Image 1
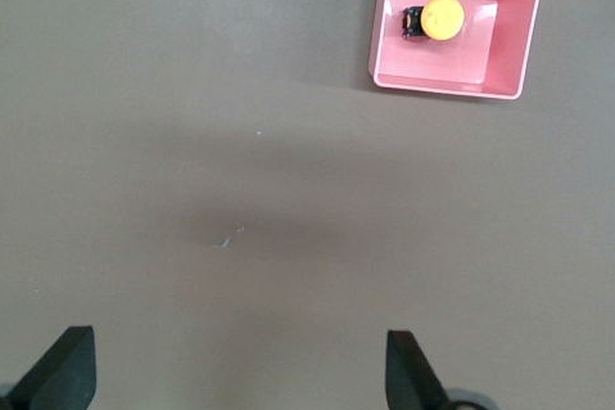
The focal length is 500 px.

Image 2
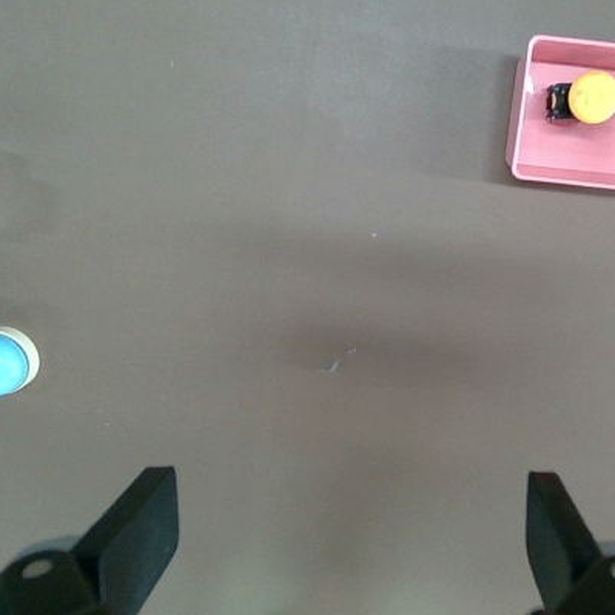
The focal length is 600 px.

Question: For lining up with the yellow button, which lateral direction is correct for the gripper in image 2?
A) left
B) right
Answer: B) right

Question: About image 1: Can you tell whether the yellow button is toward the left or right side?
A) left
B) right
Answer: B) right

